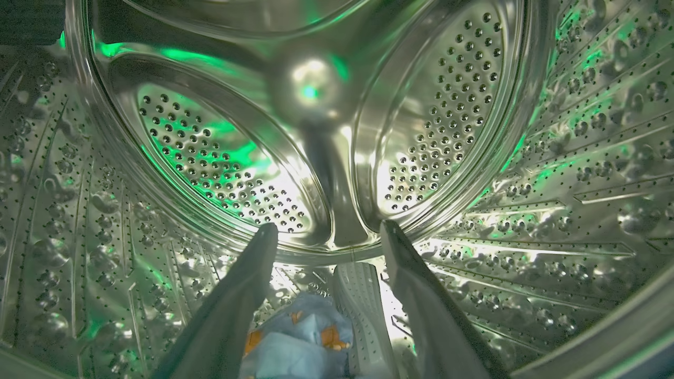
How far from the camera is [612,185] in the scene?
18.6cm

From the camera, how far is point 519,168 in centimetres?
27.1

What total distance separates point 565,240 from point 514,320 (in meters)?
0.081

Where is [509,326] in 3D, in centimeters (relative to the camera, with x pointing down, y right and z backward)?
(12.4, 15.1, -21.9)

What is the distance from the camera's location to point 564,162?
22.2 centimetres

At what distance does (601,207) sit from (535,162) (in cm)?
7.4

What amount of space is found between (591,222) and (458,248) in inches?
4.91

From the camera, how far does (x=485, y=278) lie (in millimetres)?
256

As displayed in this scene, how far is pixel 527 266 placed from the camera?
0.756ft

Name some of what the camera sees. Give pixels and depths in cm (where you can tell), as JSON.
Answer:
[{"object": "garment", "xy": [302, 344]}, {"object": "drum", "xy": [552, 174], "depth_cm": 23.4}]

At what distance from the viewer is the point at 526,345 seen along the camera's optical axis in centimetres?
19.9

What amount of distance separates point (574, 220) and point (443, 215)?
0.133 m

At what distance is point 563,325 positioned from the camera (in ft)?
0.611

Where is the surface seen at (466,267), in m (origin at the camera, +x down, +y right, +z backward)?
(0.090, 0.140, -0.276)

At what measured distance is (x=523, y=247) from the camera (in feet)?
0.791
